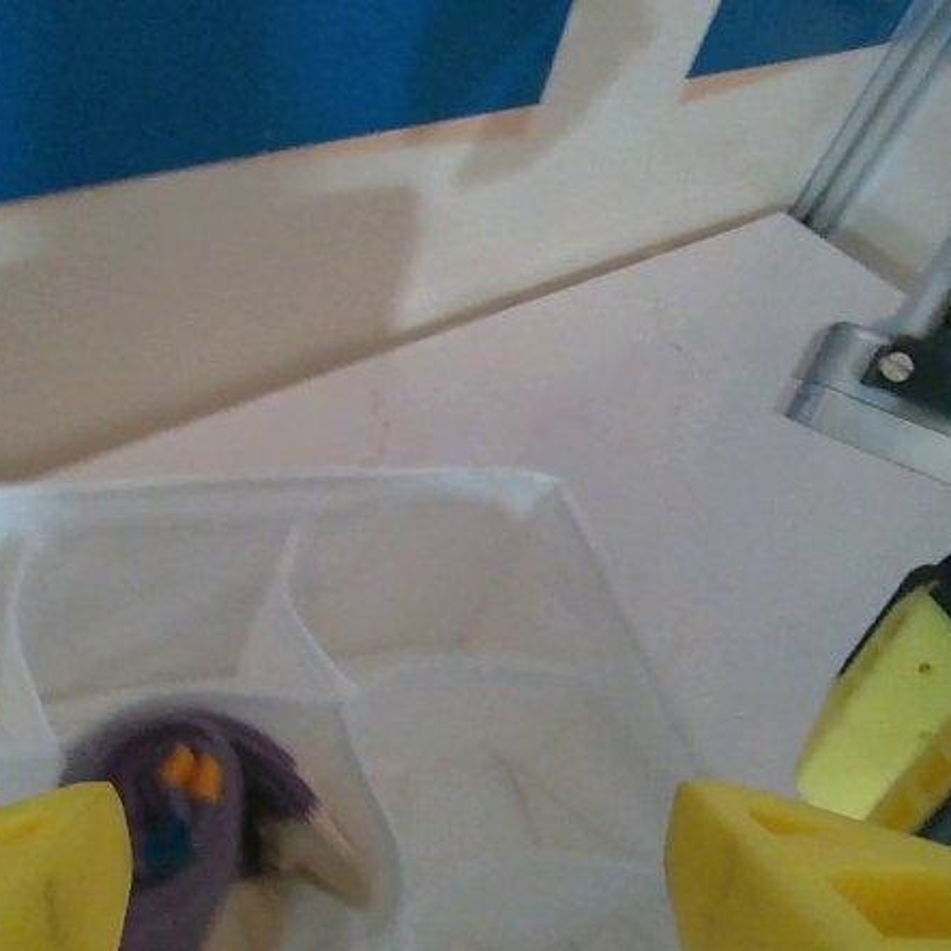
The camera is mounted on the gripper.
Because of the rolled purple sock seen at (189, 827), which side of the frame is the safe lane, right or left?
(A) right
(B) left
A
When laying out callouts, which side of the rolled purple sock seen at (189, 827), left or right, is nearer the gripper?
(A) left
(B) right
B
